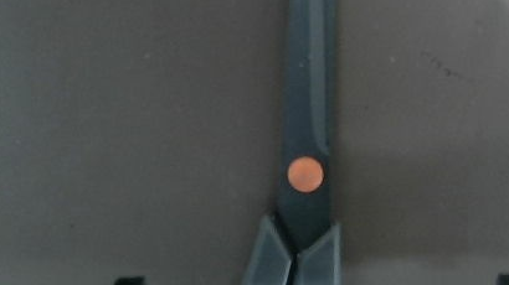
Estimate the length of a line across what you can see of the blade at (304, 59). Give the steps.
Real size: about 1.2 cm
Edge pixels: (287, 59), (332, 59)
Size in the image = 332 - 287 = 45 px
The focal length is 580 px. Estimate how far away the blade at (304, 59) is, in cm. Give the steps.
Distance from the camera = focal length * real size / size in the image = 580 * 1.2 / 45 = 15.5 cm
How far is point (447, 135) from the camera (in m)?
0.165
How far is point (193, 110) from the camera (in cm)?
16.5
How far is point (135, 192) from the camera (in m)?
0.172
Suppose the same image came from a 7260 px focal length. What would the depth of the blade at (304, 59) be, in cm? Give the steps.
Distance from the camera = focal length * real size / size in the image = 7260 * 1.2 / 45 = 193.6 cm
